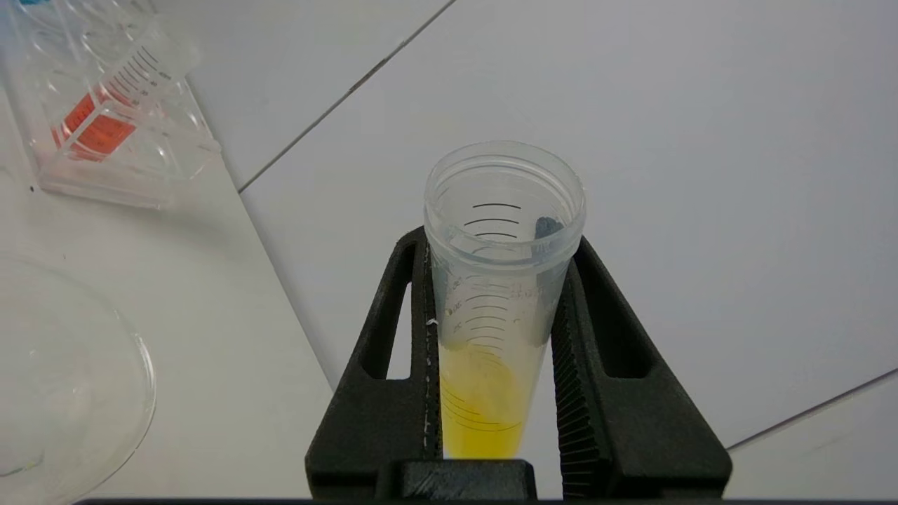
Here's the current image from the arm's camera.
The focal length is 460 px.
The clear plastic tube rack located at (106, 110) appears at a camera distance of 26 centimetres.
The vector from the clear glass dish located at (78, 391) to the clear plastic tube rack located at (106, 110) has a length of 16 centimetres.
